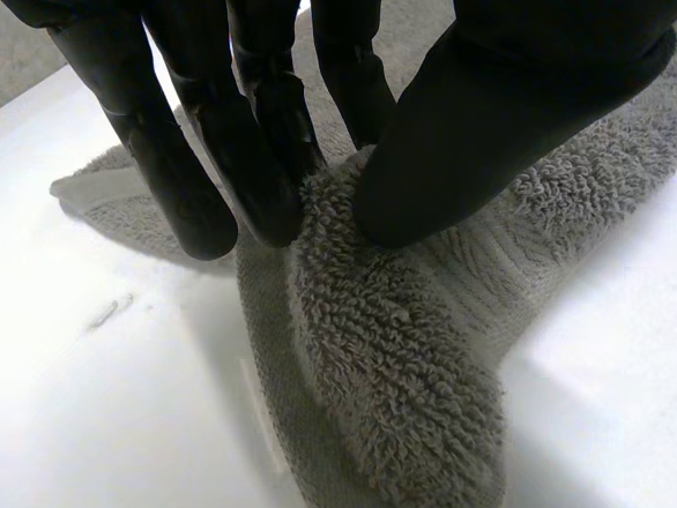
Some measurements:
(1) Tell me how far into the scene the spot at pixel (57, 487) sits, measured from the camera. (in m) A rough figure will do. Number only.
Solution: 0.17
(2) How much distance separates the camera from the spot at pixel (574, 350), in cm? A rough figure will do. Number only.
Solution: 14
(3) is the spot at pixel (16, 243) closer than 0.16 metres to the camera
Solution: No
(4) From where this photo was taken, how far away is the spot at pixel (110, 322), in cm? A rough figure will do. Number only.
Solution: 21
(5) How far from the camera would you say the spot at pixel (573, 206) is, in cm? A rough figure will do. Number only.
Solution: 15
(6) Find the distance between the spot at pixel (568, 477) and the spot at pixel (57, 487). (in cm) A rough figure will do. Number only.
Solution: 17
